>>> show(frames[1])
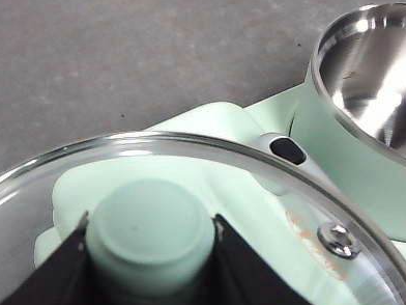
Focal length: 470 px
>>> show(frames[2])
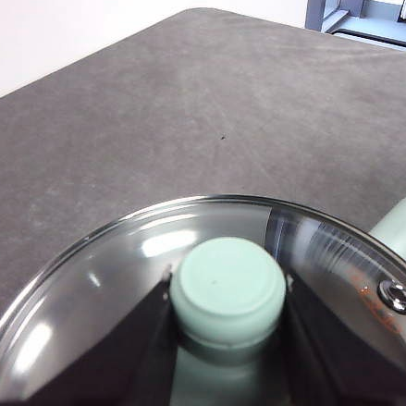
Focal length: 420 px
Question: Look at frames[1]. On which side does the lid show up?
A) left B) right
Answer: B

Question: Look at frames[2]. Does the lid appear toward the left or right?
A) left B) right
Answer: A

